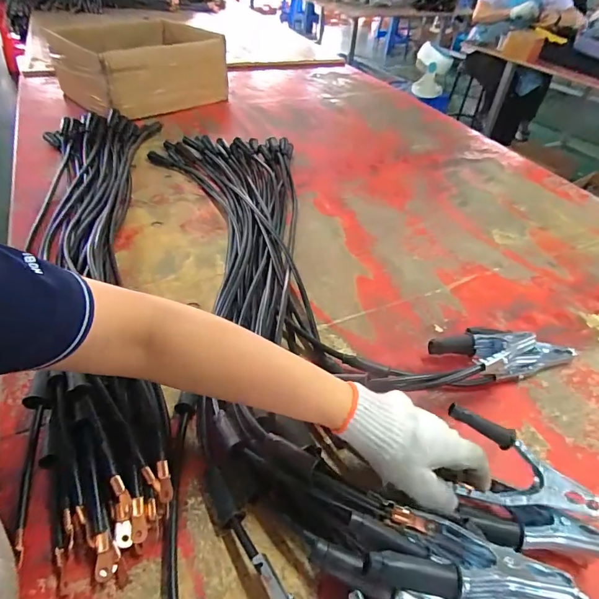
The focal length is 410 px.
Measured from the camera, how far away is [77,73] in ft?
3.802

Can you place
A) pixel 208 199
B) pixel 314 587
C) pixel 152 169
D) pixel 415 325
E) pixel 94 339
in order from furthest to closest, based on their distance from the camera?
pixel 152 169 > pixel 208 199 > pixel 415 325 > pixel 314 587 > pixel 94 339

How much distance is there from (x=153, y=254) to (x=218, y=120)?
74.6 centimetres

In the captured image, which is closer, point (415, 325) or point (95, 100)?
point (415, 325)

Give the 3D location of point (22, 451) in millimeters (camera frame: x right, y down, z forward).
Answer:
(-294, 161, 439)

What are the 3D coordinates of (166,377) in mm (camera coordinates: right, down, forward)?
(-116, 68, 360)

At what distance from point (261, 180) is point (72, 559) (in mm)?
760

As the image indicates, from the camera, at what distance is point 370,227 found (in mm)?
828

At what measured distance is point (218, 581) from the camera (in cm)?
36.3

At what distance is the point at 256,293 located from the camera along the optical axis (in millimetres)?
610

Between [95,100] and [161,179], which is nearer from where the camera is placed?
[161,179]

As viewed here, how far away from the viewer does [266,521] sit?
1.319 ft

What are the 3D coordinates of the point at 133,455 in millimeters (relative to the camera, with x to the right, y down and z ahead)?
(-162, 153, 404)

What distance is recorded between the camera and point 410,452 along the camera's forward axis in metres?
0.344

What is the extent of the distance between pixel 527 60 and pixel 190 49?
6.325ft

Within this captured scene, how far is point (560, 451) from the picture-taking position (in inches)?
18.89

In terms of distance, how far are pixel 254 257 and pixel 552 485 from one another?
0.508 m

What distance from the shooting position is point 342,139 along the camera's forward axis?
119.4 centimetres

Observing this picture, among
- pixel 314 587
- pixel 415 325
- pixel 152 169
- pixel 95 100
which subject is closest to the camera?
pixel 314 587

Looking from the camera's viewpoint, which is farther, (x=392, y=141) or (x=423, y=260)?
(x=392, y=141)

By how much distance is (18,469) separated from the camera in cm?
42.1

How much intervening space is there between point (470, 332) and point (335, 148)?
75.1 centimetres

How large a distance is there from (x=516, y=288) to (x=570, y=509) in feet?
1.360
